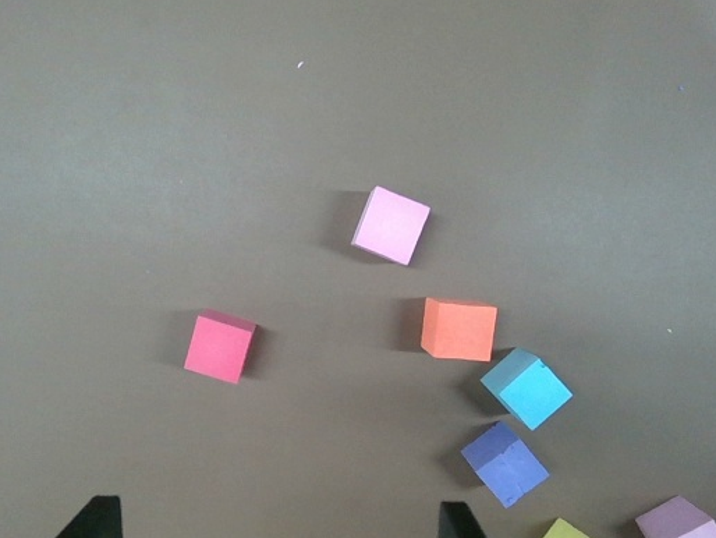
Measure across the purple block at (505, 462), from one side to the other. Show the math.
True size ≈ 6.0 cm
Edges: (484, 480), (526, 446)
Size in pixels = √((526 − 484)² + (480 − 446)²) = 54 px
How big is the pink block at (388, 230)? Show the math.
True size ≈ 6.2 cm
Edges: (379, 254), (402, 197)
Size in pixels = √((402 − 379)² + (254 − 197)²) = 61 px
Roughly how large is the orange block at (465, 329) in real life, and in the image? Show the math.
True size ≈ 7.3 cm
Edges: (424, 326), (493, 332)
Size in pixels = √((493 − 424)² + (332 − 326)²) = 69 px
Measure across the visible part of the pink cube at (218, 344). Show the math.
True size ≈ 5.8 cm
Edges: (192, 337), (246, 353)
Size in pixels = √((246 − 192)² + (353 − 337)²) = 56 px
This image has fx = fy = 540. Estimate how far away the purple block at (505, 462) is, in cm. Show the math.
Distance from the camera = focal length × true size / size in pixels = 540 × 6.0 / 54 = 60.0 cm
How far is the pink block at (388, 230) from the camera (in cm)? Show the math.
Distance from the camera = focal length × true size / size in pixels = 540 × 6.2 / 61 = 54.9 cm
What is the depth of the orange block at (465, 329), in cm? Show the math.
Distance from the camera = focal length × true size / size in pixels = 540 × 7.3 / 69 = 57.1 cm
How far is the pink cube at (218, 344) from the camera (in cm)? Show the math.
Distance from the camera = focal length × true size / size in pixels = 540 × 5.8 / 56 = 55.9 cm
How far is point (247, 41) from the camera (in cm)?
57.7
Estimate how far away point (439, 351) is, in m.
0.57
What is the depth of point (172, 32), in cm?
57.4
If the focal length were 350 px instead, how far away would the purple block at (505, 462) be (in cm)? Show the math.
Distance from the camera = focal length × true size / size in pixels = 350 × 6.0 / 54 = 38.9 cm
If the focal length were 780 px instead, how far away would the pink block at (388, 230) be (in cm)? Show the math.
Distance from the camera = focal length × true size / size in pixels = 780 × 6.2 / 61 = 79.3 cm
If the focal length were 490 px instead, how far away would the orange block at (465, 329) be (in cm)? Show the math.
Distance from the camera = focal length × true size / size in pixels = 490 × 7.3 / 69 = 51.8 cm
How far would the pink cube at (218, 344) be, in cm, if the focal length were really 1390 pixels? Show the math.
Distance from the camera = focal length × true size / size in pixels = 1390 × 5.8 / 56 = 144.0 cm
